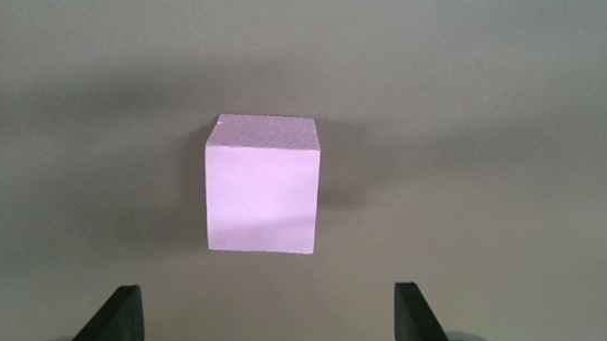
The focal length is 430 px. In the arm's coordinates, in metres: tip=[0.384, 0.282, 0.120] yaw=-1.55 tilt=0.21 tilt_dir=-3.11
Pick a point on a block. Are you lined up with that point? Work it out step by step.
Block: at (263, 183)
Where the gripper would land: (275, 214)
Gap right in the picture ≈ -0.005 m
Gap up in the picture ≈ 0.018 m
Picture right, in the arm's axes = (cos(yaw), sin(yaw)) = (cos(-1.55), sin(-1.55)) = (0.021, -1.000)
Picture up, in the arm's axes = (-sin(yaw), cos(yaw)) = (1.000, 0.021)
Move = gap right · picture right + gap up · picture up = -0.005 · (0.021, -1.000) + 0.018 · (1.000, 0.021) = (0.018, 0.005) m
Goal = tip + move = (0.384, 0.282) + (0.018, 0.005) = (0.402, 0.287) m
Length of the move = √(0.018² + 0.005²) = 0.019 m
Lined up (within 0.02 m)? 0.019 < 0.02, so yes
